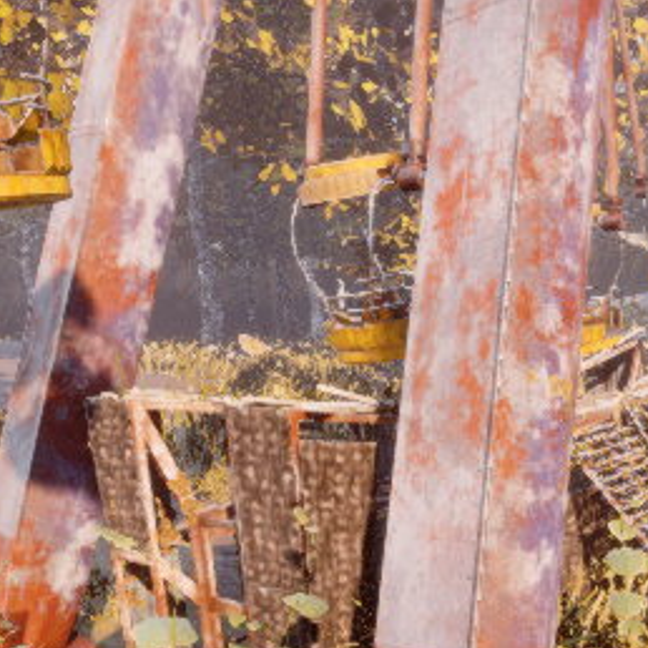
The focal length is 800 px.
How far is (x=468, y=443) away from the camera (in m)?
6.67

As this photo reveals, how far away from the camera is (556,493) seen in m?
6.57

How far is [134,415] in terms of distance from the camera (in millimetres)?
10470

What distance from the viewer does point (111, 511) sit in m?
11.0

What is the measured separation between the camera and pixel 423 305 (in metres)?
7.51

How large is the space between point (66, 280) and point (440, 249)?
273 inches

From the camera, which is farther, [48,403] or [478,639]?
[48,403]

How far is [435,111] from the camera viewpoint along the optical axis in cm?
810

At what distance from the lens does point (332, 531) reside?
8.41m

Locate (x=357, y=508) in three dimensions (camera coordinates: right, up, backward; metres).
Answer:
(0.38, -2.02, -8.63)

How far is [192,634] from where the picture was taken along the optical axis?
615 centimetres

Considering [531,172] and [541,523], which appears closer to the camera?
[541,523]

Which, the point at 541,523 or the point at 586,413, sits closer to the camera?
the point at 541,523

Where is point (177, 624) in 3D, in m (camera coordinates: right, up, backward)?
(-1.13, -2.34, -6.23)

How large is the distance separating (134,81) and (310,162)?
8.86ft

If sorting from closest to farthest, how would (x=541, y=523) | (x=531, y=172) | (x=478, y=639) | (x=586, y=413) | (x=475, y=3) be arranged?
(x=478, y=639)
(x=541, y=523)
(x=531, y=172)
(x=475, y=3)
(x=586, y=413)

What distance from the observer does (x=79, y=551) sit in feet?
40.9

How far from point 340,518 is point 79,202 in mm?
6781

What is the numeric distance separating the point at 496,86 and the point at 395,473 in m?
3.56

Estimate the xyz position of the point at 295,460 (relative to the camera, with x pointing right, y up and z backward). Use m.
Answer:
(-0.27, -1.42, -8.30)

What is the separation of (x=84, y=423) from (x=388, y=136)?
35.0 meters

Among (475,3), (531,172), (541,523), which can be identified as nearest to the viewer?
(541,523)

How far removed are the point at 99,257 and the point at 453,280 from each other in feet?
22.7
